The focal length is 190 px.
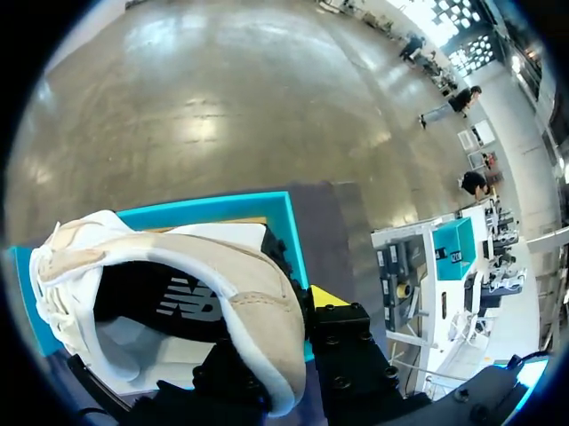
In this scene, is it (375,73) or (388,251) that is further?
(375,73)

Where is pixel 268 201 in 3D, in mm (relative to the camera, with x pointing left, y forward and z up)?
(48, 303, 27)

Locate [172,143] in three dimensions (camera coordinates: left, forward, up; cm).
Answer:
(90.4, 106.4, 54.7)

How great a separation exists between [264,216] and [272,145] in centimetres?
118.7

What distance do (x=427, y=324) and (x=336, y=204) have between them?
230.5cm

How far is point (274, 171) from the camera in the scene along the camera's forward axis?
134.7cm

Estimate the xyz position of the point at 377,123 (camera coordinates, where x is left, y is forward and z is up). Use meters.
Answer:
(-1.056, 2.077, 1.246)

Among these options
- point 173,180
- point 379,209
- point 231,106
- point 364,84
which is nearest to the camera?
point 173,180

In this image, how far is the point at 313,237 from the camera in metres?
0.462

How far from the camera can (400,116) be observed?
8.125 feet

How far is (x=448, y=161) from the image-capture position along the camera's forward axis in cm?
316.4

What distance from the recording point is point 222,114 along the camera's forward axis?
1.262 metres

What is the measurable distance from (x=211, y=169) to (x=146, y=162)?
0.517m

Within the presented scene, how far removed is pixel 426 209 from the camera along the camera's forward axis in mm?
2165

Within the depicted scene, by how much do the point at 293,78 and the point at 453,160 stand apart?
14.859ft

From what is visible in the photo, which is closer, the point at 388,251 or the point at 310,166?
the point at 388,251

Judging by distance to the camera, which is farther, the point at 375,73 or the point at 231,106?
the point at 375,73

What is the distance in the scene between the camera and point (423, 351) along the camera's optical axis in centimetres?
157.9

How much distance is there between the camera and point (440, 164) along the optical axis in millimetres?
2827

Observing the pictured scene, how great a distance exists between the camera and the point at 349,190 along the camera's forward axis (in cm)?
54.8

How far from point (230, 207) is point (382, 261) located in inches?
44.24

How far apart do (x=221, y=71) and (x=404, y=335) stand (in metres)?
2.749

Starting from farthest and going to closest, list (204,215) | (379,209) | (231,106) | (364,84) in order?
(364,84)
(379,209)
(231,106)
(204,215)
